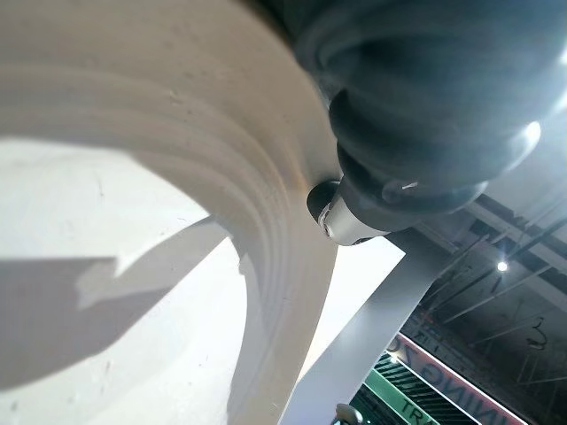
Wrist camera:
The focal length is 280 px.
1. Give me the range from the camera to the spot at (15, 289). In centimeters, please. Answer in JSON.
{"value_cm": 9.4}
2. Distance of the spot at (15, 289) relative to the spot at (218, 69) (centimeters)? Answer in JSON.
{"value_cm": 10.3}
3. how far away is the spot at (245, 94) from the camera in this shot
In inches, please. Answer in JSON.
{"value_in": 4.1}
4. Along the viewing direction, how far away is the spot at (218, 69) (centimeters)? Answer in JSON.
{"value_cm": 9.8}
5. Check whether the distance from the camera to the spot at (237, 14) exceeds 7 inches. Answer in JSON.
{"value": false}
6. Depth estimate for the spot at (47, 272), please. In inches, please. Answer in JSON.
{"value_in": 3.9}
